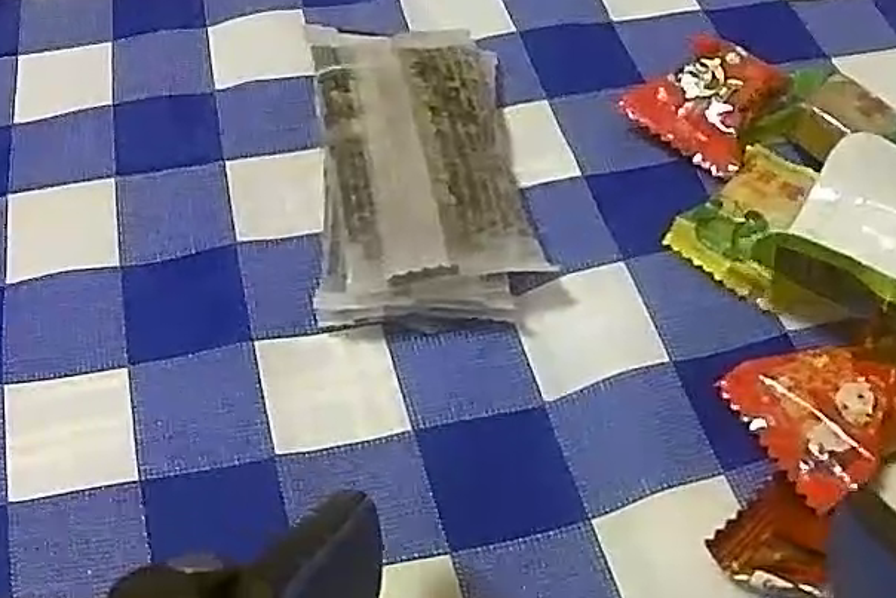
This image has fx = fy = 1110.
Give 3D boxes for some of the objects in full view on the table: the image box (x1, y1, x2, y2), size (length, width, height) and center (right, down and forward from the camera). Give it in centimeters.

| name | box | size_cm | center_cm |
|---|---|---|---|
| clear plastic snack packet | [307, 28, 553, 326] | [7.5, 4.6, 1.8] | [-0.7, -2.7, 24.6] |
| red candy wrapper | [620, 36, 785, 180] | [3.6, 3.1, 1.8] | [6.4, -4.8, 26.3] |

